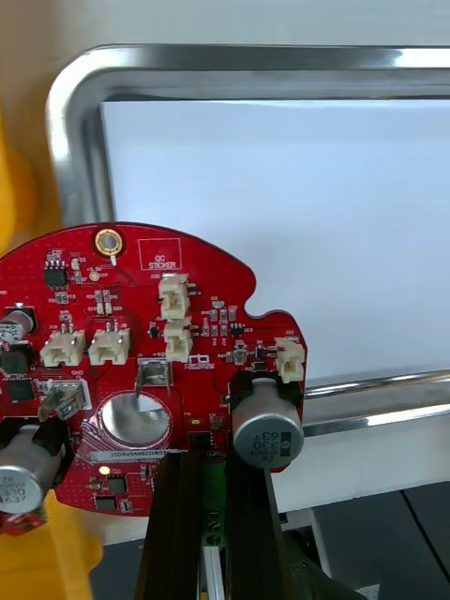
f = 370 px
Behind pixel (155,46), at a greater camera distance, sits pixel (385,398), by 121 mm.
Behind pixel (217,96), at a greater camera distance, sits pixel (374,396), by 87 mm.
Behind pixel (223,147), at a greater camera distance, sits pixel (410,246), by 47 mm.
From the viewpoint of this photo, pixel (335,220) is 254 mm away.
The straight-line distance between pixel (385,398) and pixel (155,46) is 291 mm.
In the real scene, pixel (223,147) and pixel (410,246) are separated by 157 mm, point to point.
